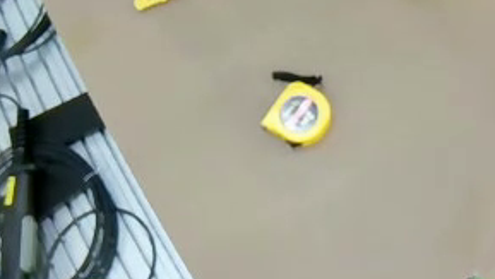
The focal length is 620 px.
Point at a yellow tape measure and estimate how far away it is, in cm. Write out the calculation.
Position in the image: (297, 117)
Opposite edges: (274, 104), (330, 118)
Apparent size = √((330 - 274)² + (118 - 104)²) = 58 px
Actual size ≈ 5.9 cm
Distance = focal length × actual size / apparent size = 620 × 5.9 / 58 = 63.1 cm
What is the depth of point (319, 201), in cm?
60.6
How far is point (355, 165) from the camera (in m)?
0.61
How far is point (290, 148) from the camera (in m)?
0.63
